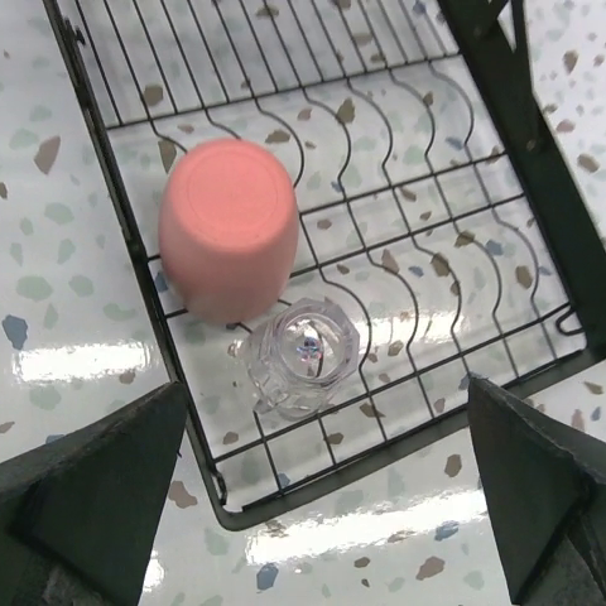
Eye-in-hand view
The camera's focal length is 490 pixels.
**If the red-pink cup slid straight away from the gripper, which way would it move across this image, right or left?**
left

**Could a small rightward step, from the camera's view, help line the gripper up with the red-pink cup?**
no

